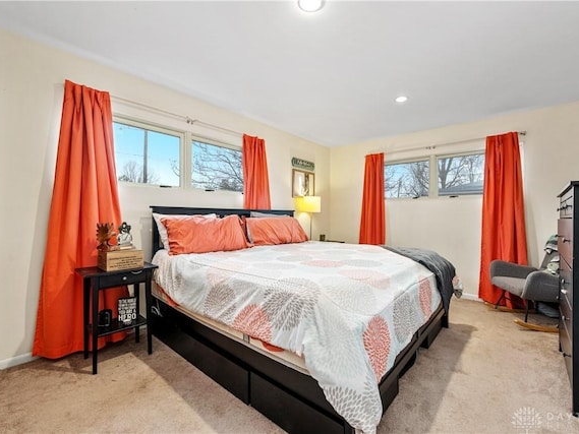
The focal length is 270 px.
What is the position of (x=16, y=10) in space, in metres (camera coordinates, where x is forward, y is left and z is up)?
(1.92, 1.83, 1.39)

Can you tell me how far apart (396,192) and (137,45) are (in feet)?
12.7

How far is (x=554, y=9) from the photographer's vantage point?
1.71 metres

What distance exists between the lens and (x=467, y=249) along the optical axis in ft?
12.3

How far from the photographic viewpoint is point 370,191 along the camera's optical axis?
455 centimetres

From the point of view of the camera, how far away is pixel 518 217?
3.27 meters

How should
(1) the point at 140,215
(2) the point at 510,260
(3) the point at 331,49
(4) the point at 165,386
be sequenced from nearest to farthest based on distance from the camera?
(4) the point at 165,386 → (3) the point at 331,49 → (1) the point at 140,215 → (2) the point at 510,260

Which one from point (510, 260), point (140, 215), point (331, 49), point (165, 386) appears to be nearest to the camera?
point (165, 386)

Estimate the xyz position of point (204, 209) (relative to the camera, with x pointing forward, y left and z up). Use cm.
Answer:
(318, 97, 8)

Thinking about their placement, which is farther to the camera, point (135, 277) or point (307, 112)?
point (307, 112)

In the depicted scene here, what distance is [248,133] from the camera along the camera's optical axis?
3.79 metres

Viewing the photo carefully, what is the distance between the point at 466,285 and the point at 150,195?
418 centimetres

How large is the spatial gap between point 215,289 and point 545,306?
3605 millimetres

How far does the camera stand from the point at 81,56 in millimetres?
2400

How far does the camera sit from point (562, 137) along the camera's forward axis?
10.2 ft

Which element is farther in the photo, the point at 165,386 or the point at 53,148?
the point at 53,148

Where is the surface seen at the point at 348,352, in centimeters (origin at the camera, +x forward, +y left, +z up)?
(114, -25, -56)

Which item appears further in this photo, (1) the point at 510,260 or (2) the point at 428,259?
(1) the point at 510,260

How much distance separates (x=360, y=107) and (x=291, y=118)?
0.97m

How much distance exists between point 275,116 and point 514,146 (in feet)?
10.1

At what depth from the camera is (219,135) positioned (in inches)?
136

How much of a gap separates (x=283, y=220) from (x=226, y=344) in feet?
6.15

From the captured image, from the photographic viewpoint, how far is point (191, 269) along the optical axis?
6.76 feet
